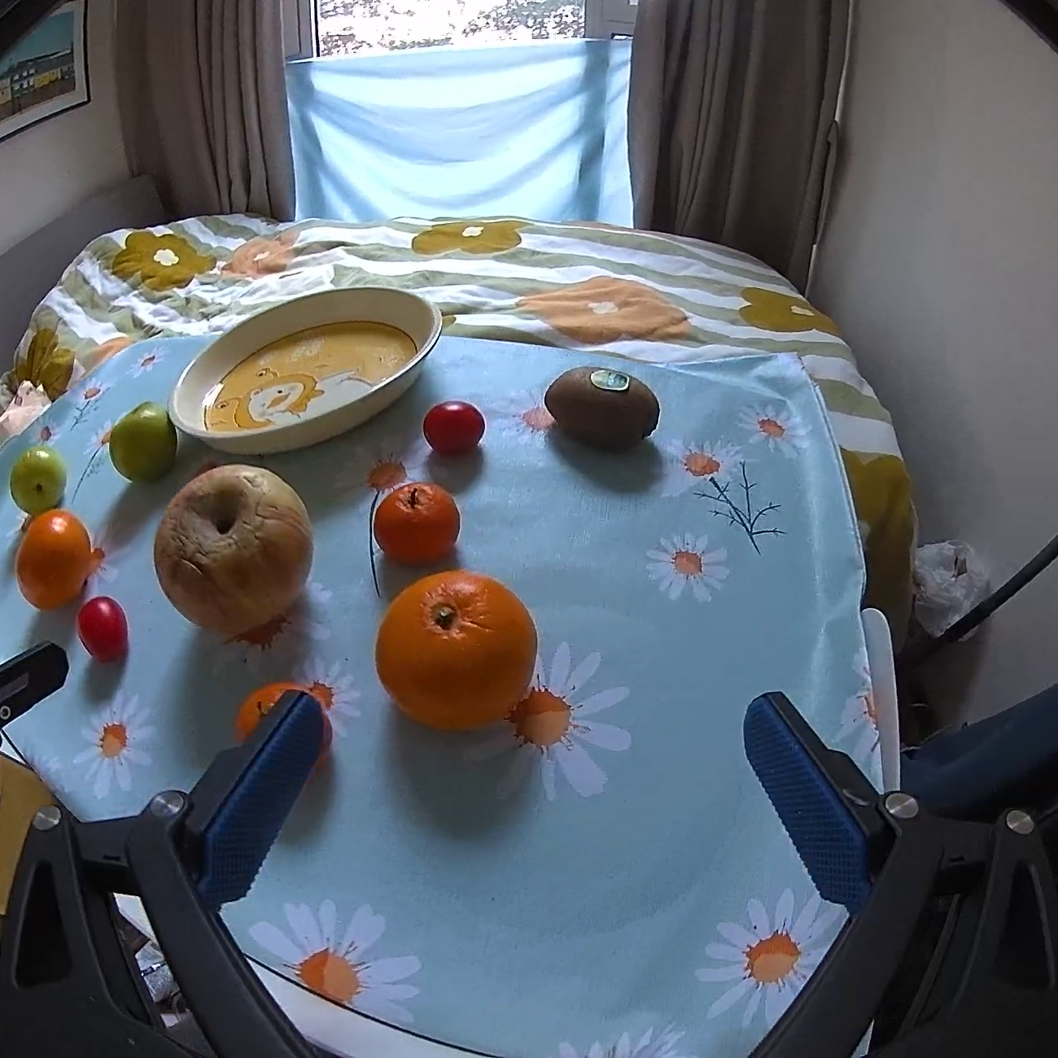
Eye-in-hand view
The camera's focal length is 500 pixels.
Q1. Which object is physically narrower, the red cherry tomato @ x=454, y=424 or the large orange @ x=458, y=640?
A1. red cherry tomato

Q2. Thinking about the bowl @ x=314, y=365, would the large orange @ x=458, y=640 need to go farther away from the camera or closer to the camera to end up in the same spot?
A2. farther

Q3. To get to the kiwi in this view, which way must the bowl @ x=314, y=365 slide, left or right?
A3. right

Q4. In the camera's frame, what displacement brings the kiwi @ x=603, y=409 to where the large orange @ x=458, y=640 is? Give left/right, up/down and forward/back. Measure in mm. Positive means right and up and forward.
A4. -62, -105, -99

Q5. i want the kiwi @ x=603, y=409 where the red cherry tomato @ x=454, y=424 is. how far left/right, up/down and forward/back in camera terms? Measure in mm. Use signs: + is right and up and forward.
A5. -79, -8, 1

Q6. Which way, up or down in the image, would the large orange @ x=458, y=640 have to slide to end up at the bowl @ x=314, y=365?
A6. up

